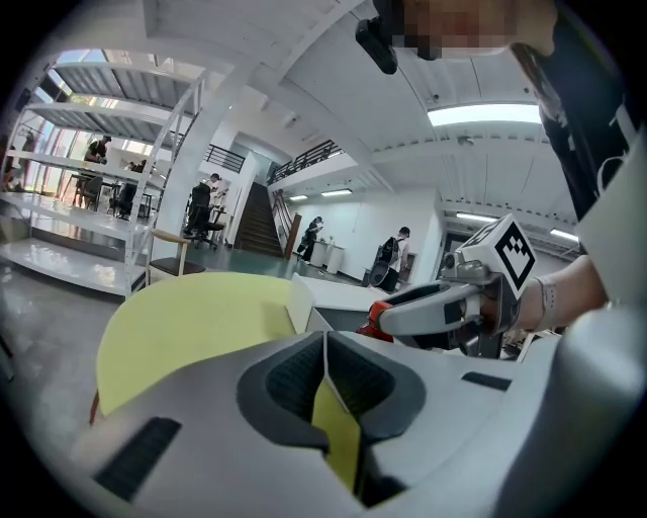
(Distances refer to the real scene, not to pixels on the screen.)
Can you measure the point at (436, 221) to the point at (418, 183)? 0.96 meters.
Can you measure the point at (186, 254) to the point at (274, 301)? 2.12 meters.
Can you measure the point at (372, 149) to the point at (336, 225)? 2.36 meters.
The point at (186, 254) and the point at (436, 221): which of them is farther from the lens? The point at (436, 221).
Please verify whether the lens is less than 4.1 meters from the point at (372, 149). Yes.
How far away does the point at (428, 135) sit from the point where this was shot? 1.54 meters.
